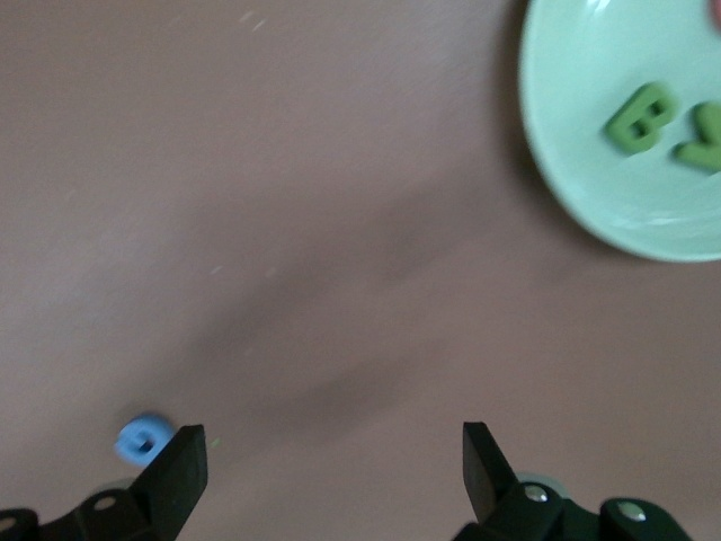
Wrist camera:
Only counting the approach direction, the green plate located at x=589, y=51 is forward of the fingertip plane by 7.1 centimetres.
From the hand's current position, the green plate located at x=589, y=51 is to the right.
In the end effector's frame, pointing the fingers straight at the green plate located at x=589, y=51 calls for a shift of 12.5 centimetres to the right and 16.3 centimetres up.
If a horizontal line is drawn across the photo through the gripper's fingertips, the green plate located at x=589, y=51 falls above it.
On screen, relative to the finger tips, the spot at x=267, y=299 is higher.
